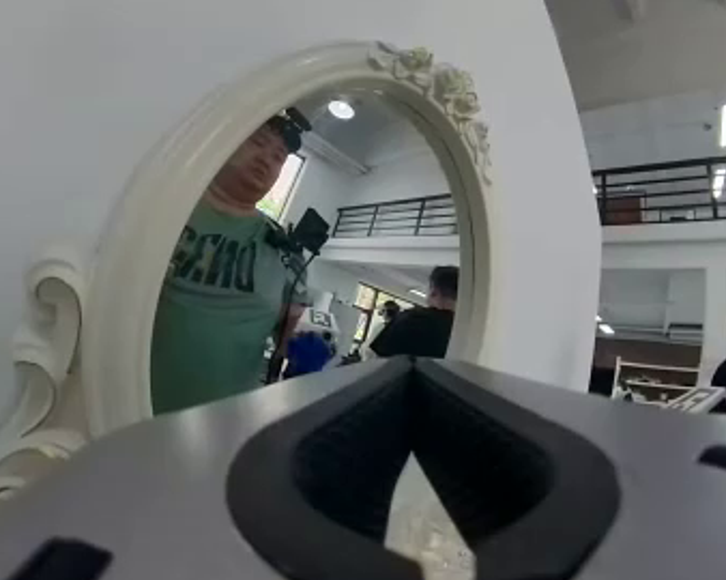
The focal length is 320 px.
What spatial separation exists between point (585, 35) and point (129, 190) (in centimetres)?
519.4

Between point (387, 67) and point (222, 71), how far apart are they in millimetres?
191

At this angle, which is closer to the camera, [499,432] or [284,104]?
[499,432]

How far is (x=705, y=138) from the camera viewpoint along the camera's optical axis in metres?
2.73

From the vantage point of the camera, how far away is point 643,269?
2.83 meters

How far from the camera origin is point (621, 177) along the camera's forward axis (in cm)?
320.5

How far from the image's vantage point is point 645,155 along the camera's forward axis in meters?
3.34

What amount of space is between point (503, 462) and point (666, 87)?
5564 mm

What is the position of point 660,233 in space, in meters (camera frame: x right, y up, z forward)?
(3.179, 0.424, 2.621)

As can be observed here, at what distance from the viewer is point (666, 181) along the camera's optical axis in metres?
2.82

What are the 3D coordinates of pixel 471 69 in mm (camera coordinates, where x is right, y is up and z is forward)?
(215, 440, 527)

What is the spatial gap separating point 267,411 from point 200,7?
1.133 ft

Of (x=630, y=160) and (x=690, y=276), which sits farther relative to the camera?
(x=630, y=160)

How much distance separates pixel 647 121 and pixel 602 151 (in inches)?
32.82

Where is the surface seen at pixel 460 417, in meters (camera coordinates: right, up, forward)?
(0.027, -0.037, 0.091)

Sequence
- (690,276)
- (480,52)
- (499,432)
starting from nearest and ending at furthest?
(499,432) → (480,52) → (690,276)

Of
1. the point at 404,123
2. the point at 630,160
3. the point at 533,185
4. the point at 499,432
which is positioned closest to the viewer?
the point at 499,432

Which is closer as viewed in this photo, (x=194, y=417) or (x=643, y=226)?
(x=194, y=417)

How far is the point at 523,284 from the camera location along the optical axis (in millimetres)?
736

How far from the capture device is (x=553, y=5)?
269.1 centimetres

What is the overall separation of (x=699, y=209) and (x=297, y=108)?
4.69 m

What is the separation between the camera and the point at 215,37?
0.787ft

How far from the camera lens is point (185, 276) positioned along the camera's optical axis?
261 mm
